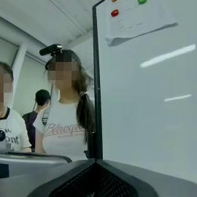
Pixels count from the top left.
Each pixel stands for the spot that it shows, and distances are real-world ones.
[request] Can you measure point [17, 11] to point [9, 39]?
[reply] 41 centimetres
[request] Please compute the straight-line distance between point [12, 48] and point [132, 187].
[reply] 198 centimetres
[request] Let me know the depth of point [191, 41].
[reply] 17 centimetres
